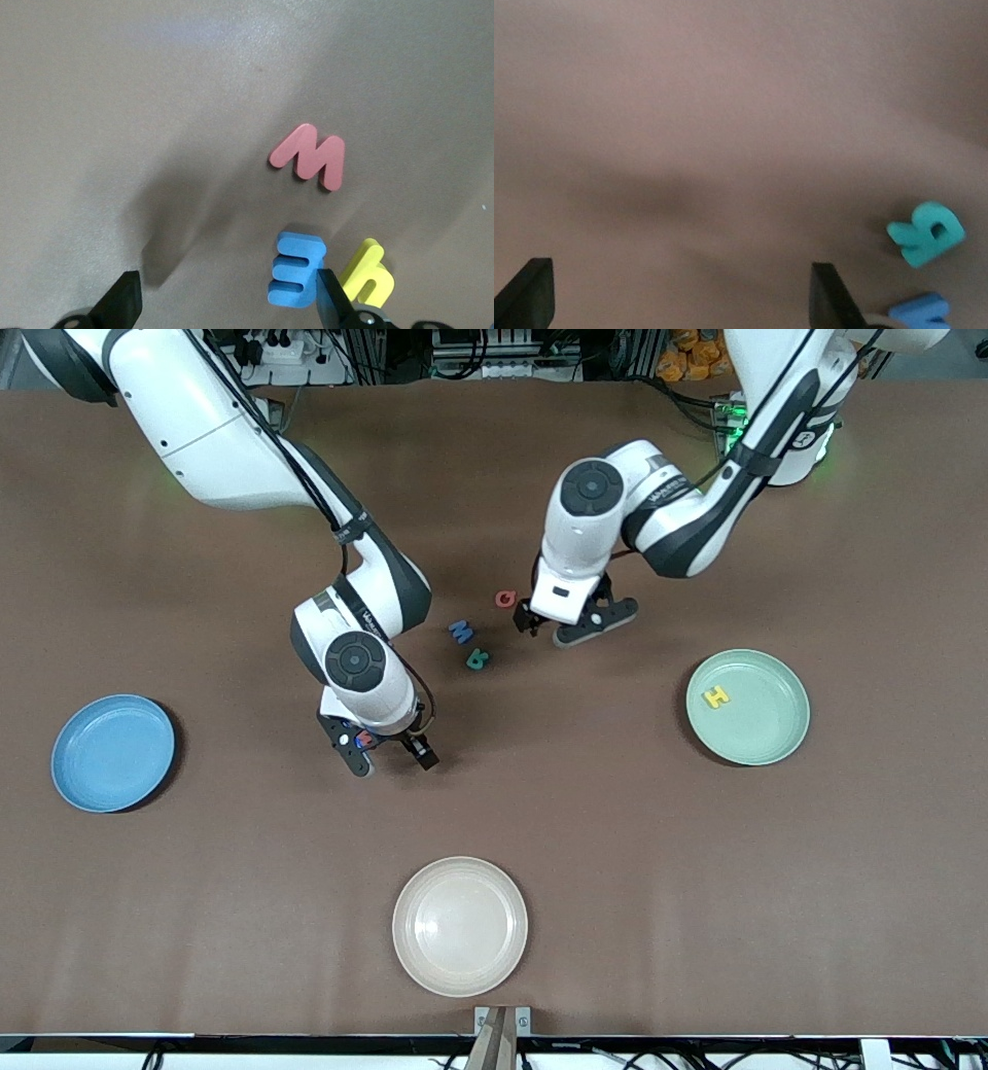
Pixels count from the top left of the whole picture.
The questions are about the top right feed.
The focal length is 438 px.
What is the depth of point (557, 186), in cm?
22.9
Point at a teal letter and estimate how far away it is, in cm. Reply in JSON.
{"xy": [927, 234], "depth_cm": 23.2}
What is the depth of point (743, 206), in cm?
23.3
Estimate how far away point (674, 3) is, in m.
0.212
